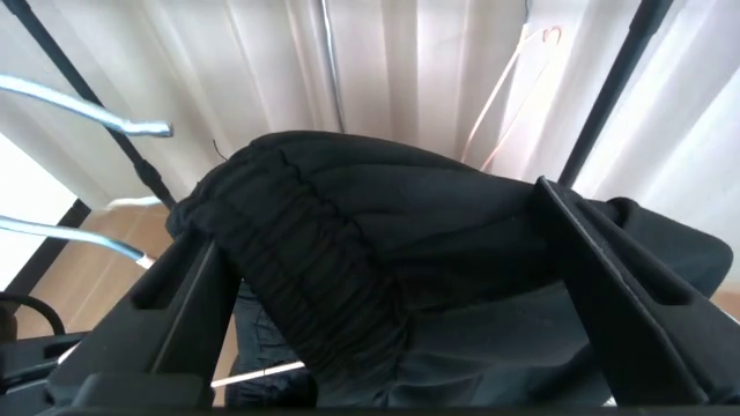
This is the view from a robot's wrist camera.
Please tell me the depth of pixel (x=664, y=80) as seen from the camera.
0.733 m
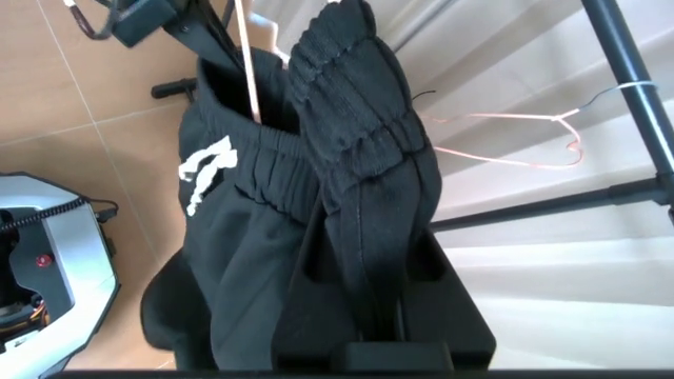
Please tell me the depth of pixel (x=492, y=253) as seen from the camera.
1.034 m
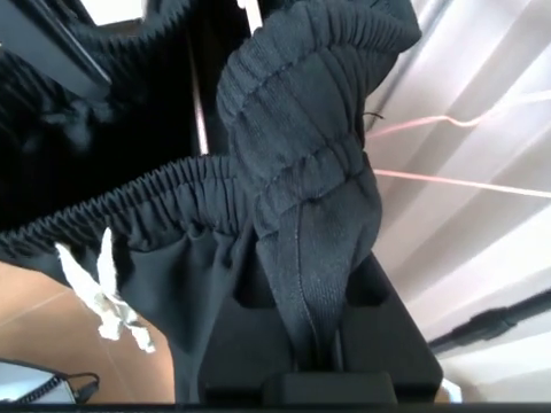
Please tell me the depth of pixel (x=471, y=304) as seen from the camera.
1.010 m
